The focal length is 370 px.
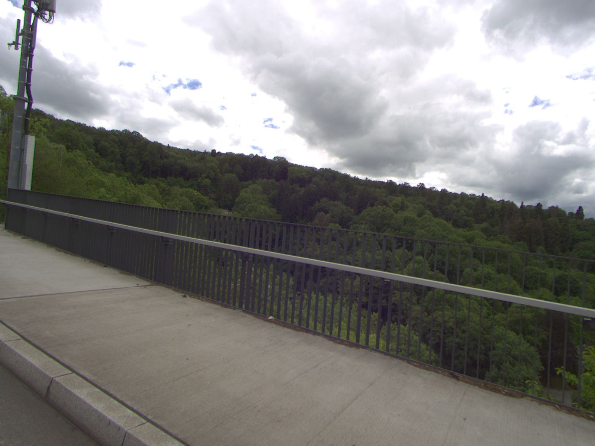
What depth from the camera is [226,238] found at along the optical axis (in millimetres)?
5617

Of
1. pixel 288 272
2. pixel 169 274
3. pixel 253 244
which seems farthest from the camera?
pixel 169 274

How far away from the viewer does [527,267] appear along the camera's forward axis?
11.2ft

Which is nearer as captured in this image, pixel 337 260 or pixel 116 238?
pixel 337 260

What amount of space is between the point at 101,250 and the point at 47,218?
3078 millimetres

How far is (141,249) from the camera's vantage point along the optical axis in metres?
7.01

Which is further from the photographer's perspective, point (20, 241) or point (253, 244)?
point (20, 241)

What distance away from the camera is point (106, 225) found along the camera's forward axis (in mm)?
7456

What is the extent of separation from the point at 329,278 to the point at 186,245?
286cm

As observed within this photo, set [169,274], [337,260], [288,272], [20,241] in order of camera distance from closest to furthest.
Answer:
[337,260] → [288,272] → [169,274] → [20,241]

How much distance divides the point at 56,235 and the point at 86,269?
2.83 meters

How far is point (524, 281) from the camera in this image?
3.38 meters

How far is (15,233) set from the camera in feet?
37.2

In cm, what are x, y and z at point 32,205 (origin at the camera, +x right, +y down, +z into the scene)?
(-745, -46, 1056)

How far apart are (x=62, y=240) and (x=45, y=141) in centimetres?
1893

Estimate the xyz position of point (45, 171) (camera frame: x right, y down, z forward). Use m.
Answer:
(-16.70, -3.28, 24.98)

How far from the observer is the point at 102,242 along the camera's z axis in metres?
7.85

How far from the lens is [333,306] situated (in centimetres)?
4051

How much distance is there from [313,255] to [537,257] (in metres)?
2.44

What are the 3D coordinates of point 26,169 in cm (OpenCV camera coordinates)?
(-925, -176, 1289)

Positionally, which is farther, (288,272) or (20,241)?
(20,241)

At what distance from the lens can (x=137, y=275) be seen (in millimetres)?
6975

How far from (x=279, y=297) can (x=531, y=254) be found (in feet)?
134
